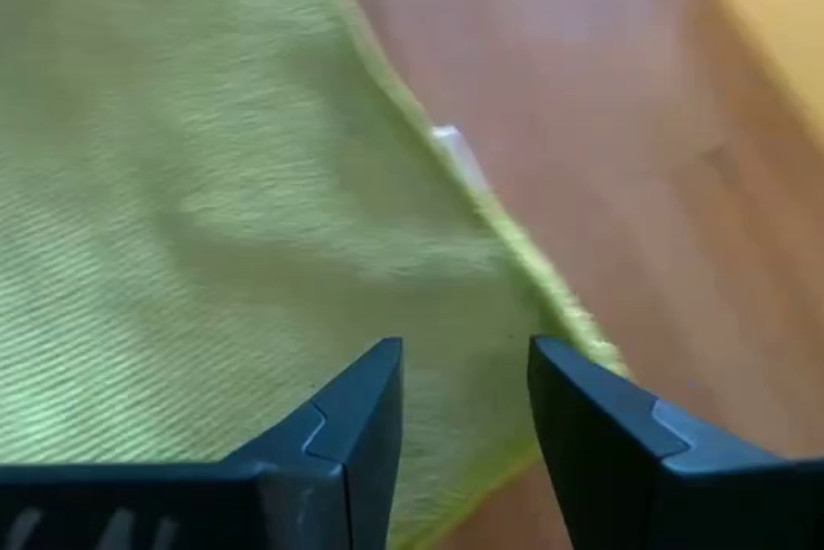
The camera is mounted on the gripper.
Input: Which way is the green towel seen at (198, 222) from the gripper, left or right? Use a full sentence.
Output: In the photo, the green towel is found to the left of the gripper.
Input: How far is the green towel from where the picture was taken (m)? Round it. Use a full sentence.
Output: From the lens, the green towel is about 0.12 metres away.
